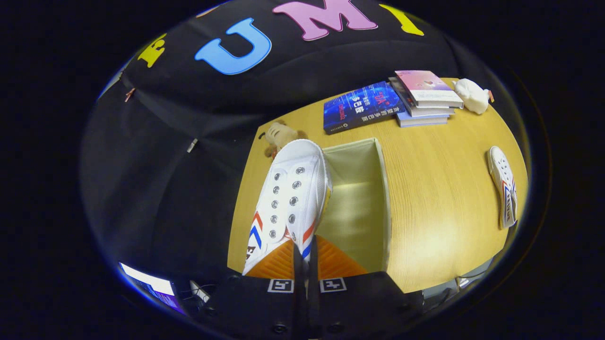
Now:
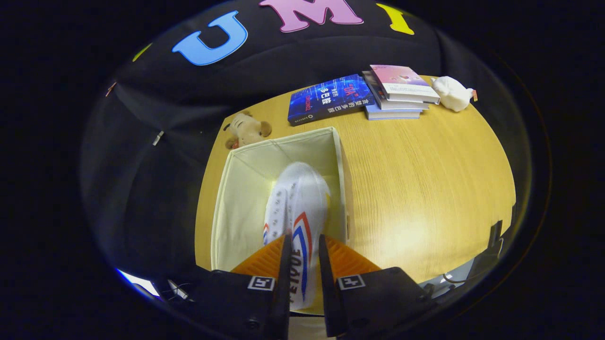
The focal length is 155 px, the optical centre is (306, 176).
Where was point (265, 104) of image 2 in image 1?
[299, 112]
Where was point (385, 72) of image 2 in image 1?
[410, 79]
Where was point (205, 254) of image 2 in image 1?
[240, 257]
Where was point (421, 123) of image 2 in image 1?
[449, 129]
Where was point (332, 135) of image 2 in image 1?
[375, 146]
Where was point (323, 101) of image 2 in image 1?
[356, 110]
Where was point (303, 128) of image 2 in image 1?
[339, 137]
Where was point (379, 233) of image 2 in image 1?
[413, 236]
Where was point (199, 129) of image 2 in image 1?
[233, 137]
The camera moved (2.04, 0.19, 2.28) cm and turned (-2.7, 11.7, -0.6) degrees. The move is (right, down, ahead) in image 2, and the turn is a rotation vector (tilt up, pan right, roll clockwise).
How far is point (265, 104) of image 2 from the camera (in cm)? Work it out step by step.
Same point in image 1: (299, 112)
Lens distortion: too large to triangulate
Depth ≈ 64.1 cm
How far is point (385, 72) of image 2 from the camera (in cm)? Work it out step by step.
Same point in image 1: (410, 79)
Lens distortion: too large to triangulate
Depth ≈ 34.5 cm
